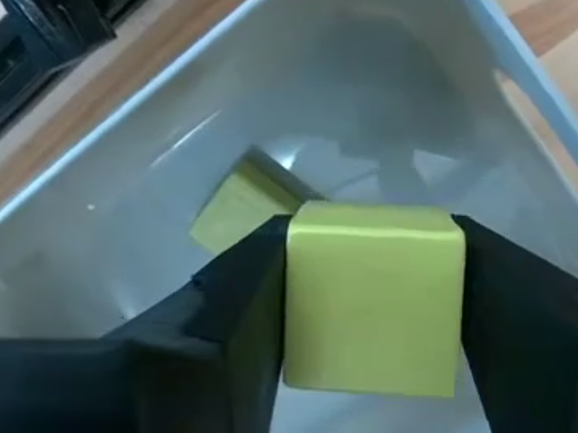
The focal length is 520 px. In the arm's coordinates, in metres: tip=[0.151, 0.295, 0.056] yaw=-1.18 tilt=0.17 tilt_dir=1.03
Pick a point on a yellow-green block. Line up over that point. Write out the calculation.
Yellow-green block: pixel (375, 260)
Spot straight below the gripper: (378, 241)
Offset right in the image ~ -0.001 m
Offset up in the image ~ 0.006 m, after correcting for the viewing angle (in raw pixels, the point is below the landing spot)
Image right, in the arm's axes = (cos(yaw), sin(yaw)) = (cos(-1.18), sin(-1.18)) = (0.381, -0.925)
Image up, in the arm's axes = (-sin(yaw), cos(yaw)) = (0.925, 0.381)
Move = offset right * image right + offset up * image up = -0.001 * (0.381, -0.925) + 0.006 * (0.925, 0.381) = (0.005, 0.003) m
New position = tip + move = (0.151, 0.295) + (0.005, 0.003) = (0.156, 0.298) m
Distance to move = sqrt(0.005**2 + 0.003**2) = 0.006 m
Lined up before moving (within 0.02 m)? 0.006 < 0.02, so yes
